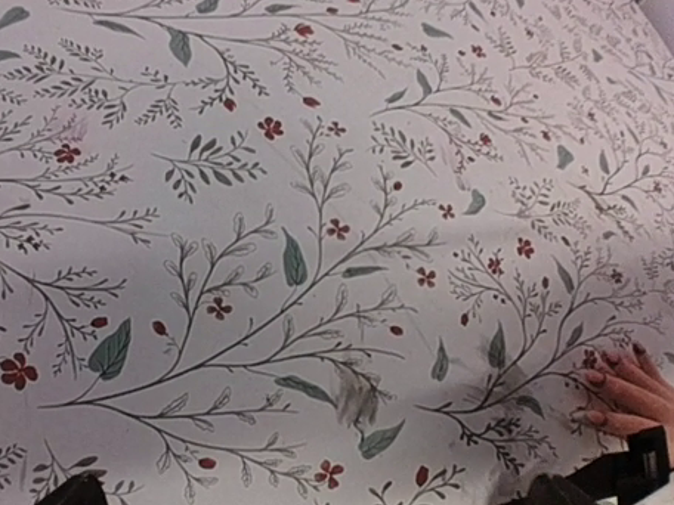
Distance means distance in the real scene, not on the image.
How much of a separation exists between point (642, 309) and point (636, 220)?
9.3 cm

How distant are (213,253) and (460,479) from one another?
18.9cm

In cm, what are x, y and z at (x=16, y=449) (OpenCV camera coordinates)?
(-15.0, 9.3, 19.1)

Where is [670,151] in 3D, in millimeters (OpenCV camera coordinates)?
(402, -121, 509)

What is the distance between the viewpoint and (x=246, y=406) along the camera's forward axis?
0.789 ft

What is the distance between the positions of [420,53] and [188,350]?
0.993 ft

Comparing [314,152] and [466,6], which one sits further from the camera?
[466,6]

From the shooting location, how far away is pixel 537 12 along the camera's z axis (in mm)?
515

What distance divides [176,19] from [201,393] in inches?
10.17

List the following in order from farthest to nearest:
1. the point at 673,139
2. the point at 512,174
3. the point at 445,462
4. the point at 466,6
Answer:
the point at 673,139 → the point at 466,6 → the point at 512,174 → the point at 445,462

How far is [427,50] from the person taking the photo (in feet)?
1.321

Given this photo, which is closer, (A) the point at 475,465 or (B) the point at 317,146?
(A) the point at 475,465

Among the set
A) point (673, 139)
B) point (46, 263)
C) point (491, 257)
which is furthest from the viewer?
point (673, 139)

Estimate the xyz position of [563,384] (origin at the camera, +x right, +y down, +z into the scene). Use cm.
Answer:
(15.6, 9.0, 31.5)

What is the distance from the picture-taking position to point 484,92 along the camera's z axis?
0.407m

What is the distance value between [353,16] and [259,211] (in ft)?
0.685

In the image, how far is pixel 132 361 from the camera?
0.229 m

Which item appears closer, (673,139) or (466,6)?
(466,6)

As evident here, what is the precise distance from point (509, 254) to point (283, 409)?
0.632 ft

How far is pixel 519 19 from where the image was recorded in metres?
0.489

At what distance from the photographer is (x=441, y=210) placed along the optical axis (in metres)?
0.334

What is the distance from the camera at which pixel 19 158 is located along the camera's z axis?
0.807 feet

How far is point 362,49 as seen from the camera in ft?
1.227
